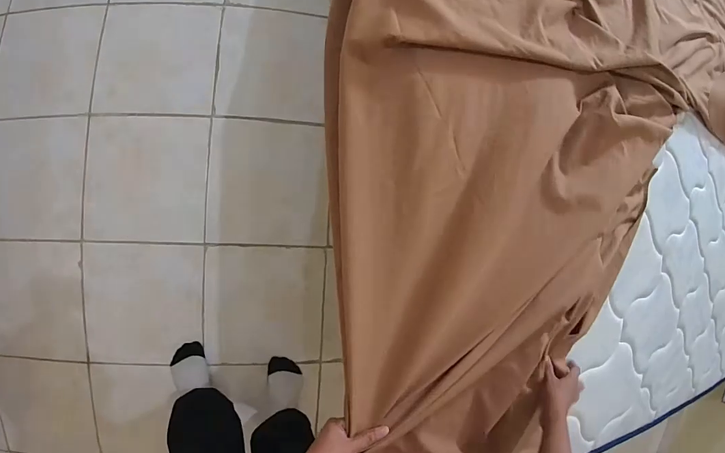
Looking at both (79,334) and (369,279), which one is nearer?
(369,279)

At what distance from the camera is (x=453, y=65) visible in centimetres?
53.3

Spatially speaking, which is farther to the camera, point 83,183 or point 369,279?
point 83,183

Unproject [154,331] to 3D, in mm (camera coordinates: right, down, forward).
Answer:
(-485, 245, 879)

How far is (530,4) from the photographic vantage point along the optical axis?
0.581 meters

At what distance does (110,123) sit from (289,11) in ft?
1.675

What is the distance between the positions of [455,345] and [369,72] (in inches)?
14.44

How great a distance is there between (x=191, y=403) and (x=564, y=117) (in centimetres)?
91.5

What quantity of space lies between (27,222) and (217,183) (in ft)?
1.587

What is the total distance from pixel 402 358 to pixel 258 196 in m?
0.586

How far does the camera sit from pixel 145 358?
2.853 ft

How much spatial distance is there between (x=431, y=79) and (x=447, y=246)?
0.220 meters

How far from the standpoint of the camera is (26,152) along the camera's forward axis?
0.736 meters

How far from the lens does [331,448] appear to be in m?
0.454

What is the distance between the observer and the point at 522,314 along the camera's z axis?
1.834 feet

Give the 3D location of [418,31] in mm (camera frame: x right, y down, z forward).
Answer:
(79, -256, 508)

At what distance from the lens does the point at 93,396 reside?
0.818 meters

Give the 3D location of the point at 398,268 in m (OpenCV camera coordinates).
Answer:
(0.045, 0.052, 0.522)

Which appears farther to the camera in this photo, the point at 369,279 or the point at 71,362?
the point at 71,362

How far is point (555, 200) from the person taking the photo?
58.8cm

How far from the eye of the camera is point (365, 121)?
515mm
